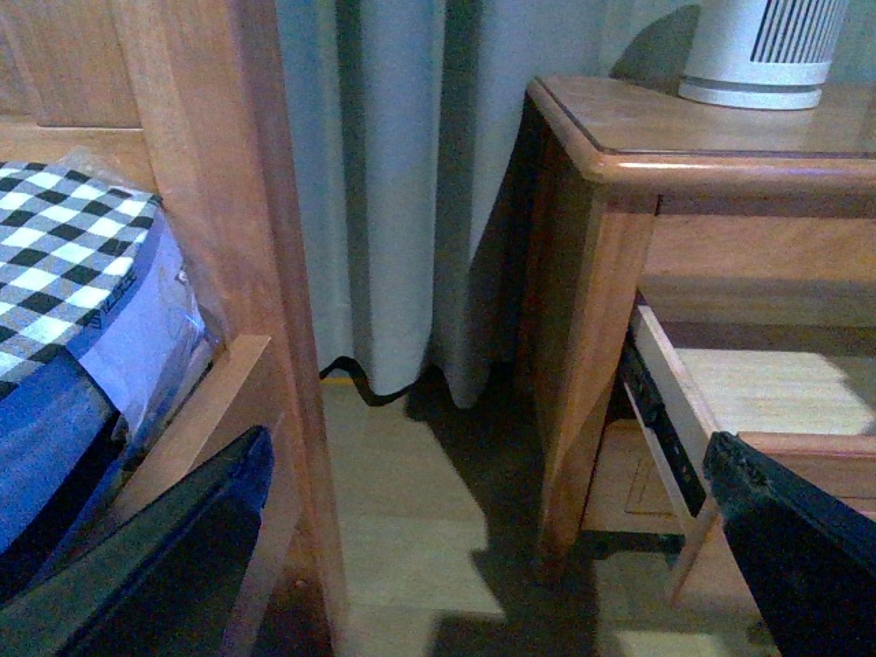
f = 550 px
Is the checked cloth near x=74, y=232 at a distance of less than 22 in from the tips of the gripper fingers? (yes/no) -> yes
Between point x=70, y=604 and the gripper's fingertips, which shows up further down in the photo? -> point x=70, y=604
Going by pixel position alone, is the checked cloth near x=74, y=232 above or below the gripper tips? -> above
